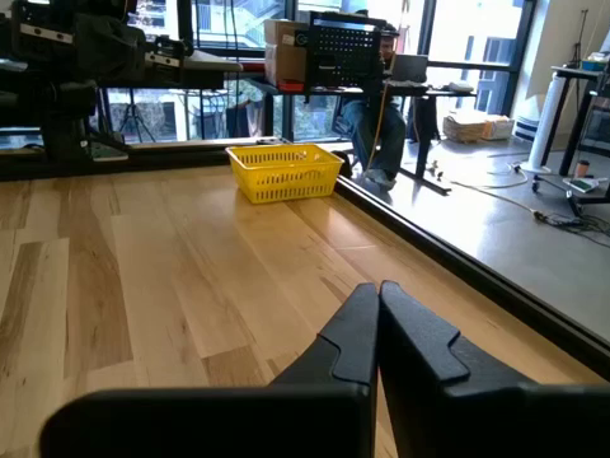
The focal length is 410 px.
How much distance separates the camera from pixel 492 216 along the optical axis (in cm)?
282.9

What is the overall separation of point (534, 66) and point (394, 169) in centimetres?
334.4

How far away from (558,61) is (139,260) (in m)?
6.120

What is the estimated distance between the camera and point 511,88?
5.026 metres

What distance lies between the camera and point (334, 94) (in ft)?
8.132

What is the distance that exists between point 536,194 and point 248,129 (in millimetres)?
2398

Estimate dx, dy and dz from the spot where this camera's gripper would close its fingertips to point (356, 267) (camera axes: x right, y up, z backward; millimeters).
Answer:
(36, -24, -338)

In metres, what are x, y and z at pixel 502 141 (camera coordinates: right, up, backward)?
(2.423, 1.067, -4.841)

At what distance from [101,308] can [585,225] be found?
3179mm

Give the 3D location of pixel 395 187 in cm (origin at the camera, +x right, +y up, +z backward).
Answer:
(74.3, 33.5, -330.1)

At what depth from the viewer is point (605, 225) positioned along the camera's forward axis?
2714 millimetres

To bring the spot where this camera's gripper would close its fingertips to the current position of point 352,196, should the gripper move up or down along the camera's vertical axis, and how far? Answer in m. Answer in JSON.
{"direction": "up", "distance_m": 0.067}

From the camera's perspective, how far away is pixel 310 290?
0.405 metres

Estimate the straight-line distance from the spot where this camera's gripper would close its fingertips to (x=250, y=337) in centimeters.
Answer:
25.1

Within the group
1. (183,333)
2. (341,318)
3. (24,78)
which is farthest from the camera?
(24,78)

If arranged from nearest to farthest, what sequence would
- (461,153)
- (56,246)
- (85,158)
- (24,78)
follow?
(56,246) → (24,78) → (85,158) → (461,153)

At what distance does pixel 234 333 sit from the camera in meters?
0.344

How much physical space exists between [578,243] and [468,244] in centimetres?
78.3

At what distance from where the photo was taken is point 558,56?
16.293ft

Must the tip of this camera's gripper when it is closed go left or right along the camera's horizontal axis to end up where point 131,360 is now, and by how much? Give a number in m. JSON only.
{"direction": "left", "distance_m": 0.147}

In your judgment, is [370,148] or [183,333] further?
[370,148]

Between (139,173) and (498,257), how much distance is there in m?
2.117

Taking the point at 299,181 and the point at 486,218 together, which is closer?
the point at 299,181

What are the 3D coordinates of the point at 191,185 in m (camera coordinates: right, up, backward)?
(-0.174, 0.068, -0.658)

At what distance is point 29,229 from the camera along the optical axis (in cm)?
49.5

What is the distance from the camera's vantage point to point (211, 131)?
3335mm
